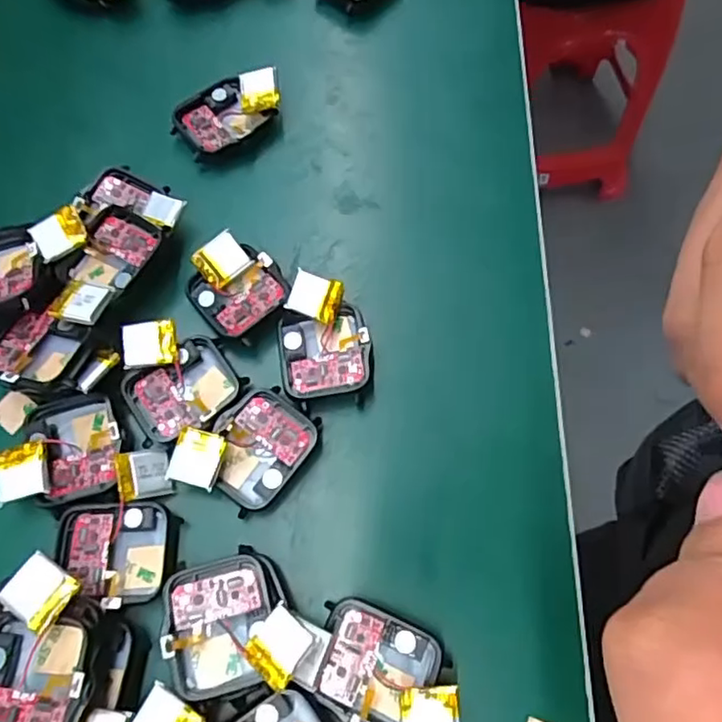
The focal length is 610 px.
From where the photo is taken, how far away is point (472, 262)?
28.5 cm

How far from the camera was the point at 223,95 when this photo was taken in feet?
1.007

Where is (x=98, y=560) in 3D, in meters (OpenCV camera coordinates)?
(-0.099, 0.076, 0.230)

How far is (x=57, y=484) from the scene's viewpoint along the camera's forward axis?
9.49 inches

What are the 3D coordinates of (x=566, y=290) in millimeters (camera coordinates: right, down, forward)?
(370, -127, 1094)

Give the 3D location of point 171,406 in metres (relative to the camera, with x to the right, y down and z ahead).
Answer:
(-0.078, 0.019, 0.250)

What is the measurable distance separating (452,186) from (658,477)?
21.1 cm

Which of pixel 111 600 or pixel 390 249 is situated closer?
pixel 111 600

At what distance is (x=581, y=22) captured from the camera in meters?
0.808

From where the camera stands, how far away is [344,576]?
0.775ft

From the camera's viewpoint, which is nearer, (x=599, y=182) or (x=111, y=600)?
(x=111, y=600)

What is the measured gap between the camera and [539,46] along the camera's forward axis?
842 mm

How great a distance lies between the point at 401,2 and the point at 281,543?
0.294 metres

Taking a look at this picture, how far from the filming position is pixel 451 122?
1.020 feet

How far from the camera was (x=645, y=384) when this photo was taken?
102.1 centimetres

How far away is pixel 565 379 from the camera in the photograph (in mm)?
1032

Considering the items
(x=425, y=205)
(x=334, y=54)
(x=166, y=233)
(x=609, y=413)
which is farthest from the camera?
(x=609, y=413)

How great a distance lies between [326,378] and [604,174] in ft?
3.200

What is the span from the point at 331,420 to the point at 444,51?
21.2 cm

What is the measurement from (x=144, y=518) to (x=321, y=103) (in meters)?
0.223

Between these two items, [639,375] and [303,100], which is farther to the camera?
[639,375]

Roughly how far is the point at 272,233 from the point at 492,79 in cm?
14.2

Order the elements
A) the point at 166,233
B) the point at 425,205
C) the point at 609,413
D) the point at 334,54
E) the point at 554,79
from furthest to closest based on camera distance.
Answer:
1. the point at 554,79
2. the point at 609,413
3. the point at 334,54
4. the point at 425,205
5. the point at 166,233
